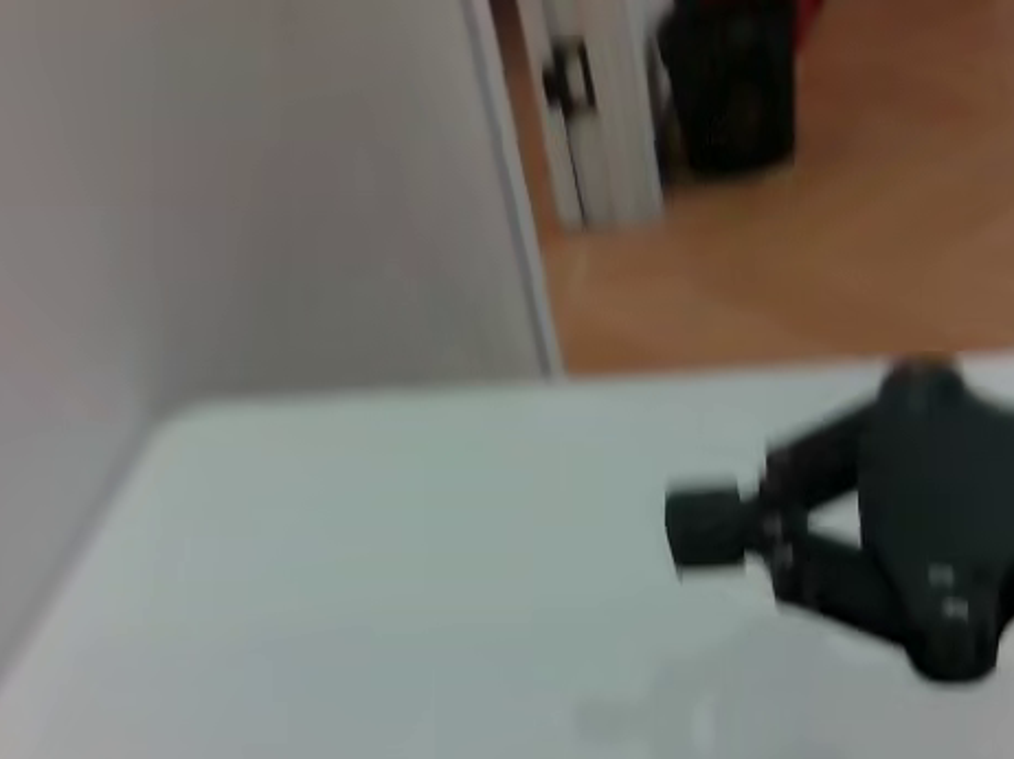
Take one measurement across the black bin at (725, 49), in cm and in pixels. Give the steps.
Real size ≈ 20.7 cm
Edges: (672, 87), (795, 87)
Size in pixels = 795 - 672 = 123 px
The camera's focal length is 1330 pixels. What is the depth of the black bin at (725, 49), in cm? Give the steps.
Distance from the camera = focal length · real size / size in pixels = 1330 · 20.7 / 123 = 223.8 cm
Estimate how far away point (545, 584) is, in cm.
56.5
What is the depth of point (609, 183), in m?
2.170
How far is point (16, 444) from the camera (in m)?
0.550
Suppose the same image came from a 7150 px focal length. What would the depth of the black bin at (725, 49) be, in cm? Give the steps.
Distance from the camera = focal length · real size / size in pixels = 7150 · 20.7 / 123 = 1203.3 cm
